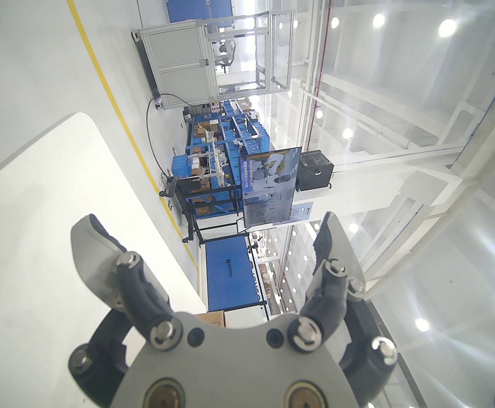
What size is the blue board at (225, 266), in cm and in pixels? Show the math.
Physical size ≈ 144.4 cm
Endpoints: (220, 240), (234, 306)
Apparent size = sqrt((234 - 220)^2 + (306 - 240)^2) = 67 px
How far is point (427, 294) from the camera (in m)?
3.648
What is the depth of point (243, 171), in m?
2.549
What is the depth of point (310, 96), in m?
4.887
